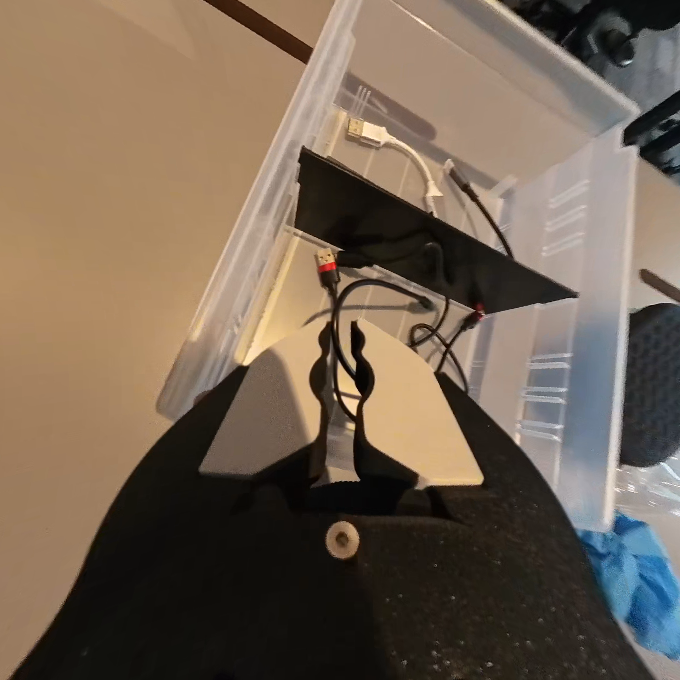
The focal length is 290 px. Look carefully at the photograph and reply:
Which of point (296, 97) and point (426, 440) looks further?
point (296, 97)

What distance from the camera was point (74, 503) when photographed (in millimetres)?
166

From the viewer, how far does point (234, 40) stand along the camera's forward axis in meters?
0.235

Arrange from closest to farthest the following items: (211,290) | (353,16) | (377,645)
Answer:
(377,645) → (211,290) → (353,16)

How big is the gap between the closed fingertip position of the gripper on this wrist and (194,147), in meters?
0.188

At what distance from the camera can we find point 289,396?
8.4 centimetres

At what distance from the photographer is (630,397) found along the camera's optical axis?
263mm

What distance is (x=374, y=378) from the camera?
0.303ft

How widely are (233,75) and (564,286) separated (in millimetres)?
296

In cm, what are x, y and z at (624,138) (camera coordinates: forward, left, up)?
(151.5, -151.3, 106.9)

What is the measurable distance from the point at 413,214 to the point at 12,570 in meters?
0.297

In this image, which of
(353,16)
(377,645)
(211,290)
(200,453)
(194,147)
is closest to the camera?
(377,645)

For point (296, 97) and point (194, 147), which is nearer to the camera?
point (296, 97)

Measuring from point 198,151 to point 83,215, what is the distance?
3.58 inches

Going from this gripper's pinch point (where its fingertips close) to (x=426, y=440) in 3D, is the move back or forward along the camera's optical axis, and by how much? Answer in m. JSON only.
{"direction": "back", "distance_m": 0.072}

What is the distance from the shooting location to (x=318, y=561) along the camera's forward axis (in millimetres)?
47

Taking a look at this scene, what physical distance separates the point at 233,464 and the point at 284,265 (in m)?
0.177

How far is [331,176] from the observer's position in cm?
15.6

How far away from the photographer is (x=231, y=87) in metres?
0.228

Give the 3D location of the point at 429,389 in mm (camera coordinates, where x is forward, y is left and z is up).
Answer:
(89, -28, -15)

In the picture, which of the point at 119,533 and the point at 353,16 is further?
the point at 353,16

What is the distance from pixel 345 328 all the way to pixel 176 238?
0.137 meters

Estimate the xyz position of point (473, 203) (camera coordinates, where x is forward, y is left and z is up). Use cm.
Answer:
(28.1, -13.1, 13.4)

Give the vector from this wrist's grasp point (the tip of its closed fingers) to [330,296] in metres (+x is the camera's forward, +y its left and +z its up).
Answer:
(0.081, 0.008, 0.026)

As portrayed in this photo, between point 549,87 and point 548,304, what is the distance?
0.152m

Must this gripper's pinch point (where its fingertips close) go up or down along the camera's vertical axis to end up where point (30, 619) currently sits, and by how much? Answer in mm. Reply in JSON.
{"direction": "down", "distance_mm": 159}

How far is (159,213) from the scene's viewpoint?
201mm
